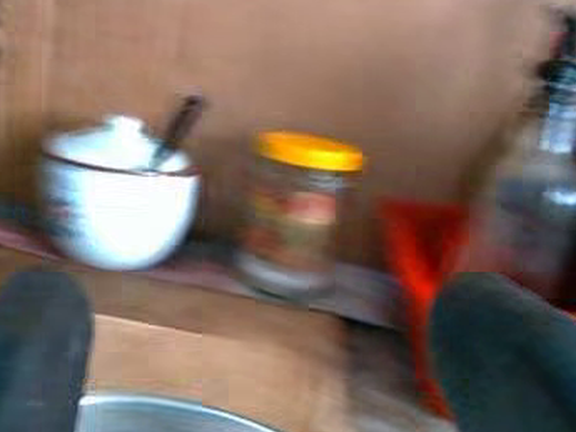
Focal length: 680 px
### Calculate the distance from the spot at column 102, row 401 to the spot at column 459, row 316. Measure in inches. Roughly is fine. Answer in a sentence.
In the real scene, the spot at column 102, row 401 and the spot at column 459, row 316 are separated by 7 in, point to point.

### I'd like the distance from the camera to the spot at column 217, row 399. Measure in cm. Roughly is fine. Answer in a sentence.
The distance from the camera to the spot at column 217, row 399 is 35 cm.

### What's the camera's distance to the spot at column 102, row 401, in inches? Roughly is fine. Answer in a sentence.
From the lens, the spot at column 102, row 401 is about 9 in away.

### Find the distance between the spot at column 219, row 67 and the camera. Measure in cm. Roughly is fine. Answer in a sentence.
The spot at column 219, row 67 sits 58 cm from the camera.

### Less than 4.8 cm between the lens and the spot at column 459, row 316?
No.

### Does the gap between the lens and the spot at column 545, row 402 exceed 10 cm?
No.

